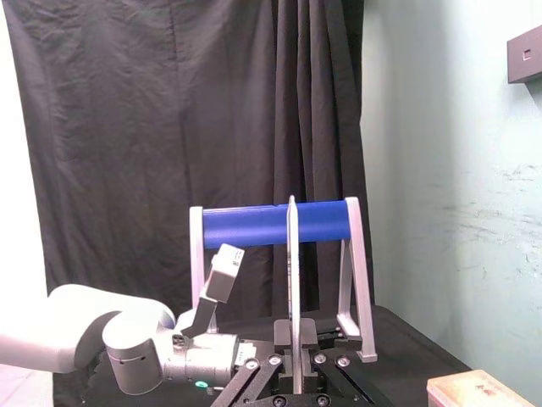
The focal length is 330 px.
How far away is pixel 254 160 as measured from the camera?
1.224 meters

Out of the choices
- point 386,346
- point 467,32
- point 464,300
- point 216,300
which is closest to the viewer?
point 216,300

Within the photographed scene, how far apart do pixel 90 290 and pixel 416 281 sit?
3.324 ft

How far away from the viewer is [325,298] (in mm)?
992

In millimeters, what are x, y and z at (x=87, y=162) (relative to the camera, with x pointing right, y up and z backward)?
(-752, 187, -1334)

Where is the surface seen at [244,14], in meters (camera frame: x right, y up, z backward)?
(-0.110, 0.710, -1.212)

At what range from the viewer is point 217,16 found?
121.5 cm

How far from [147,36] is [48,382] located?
1778mm

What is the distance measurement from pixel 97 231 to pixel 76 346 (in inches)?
43.41

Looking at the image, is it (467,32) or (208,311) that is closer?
(208,311)

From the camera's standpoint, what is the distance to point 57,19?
131.8cm

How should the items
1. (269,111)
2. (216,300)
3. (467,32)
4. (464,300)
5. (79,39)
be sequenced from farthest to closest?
(79,39)
(269,111)
(464,300)
(467,32)
(216,300)

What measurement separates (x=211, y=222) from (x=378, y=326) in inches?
16.26

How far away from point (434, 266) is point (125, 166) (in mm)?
1172

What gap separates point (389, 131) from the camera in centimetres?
120.9

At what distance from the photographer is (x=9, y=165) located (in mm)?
1396

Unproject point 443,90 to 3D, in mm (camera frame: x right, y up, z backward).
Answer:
(468, 328, -916)

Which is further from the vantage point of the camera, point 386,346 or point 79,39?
point 79,39

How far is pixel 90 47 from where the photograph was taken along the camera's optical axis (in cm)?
129.8

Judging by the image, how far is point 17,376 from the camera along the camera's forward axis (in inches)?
70.66

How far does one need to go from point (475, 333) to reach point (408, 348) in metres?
0.412

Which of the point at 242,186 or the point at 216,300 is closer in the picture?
the point at 216,300

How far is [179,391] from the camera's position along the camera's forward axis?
0.531 m
